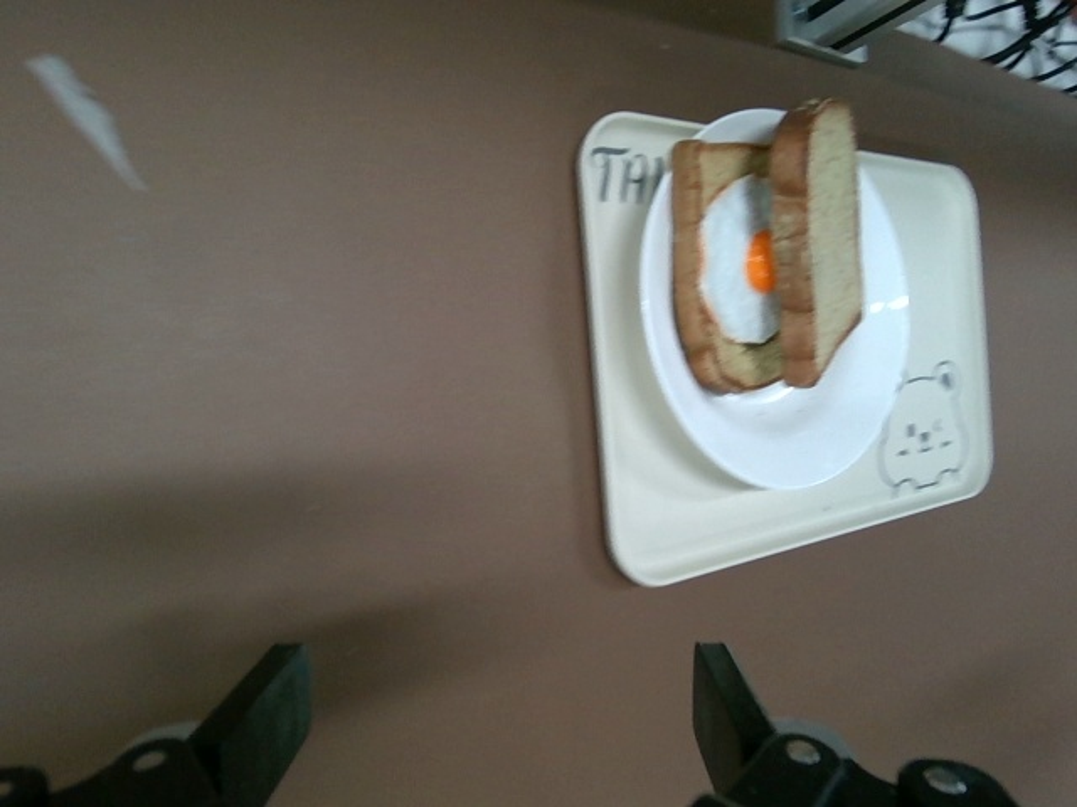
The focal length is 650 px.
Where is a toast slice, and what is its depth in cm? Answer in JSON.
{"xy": [813, 150], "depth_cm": 32.1}
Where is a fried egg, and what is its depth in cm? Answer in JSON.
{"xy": [737, 278], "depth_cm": 35.1}
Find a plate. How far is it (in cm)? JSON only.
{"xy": [783, 437], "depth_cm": 42.2}
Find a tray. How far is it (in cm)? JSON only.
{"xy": [682, 520], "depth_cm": 38.7}
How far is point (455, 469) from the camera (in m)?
0.318
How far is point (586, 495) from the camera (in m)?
0.356
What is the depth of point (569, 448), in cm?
35.1
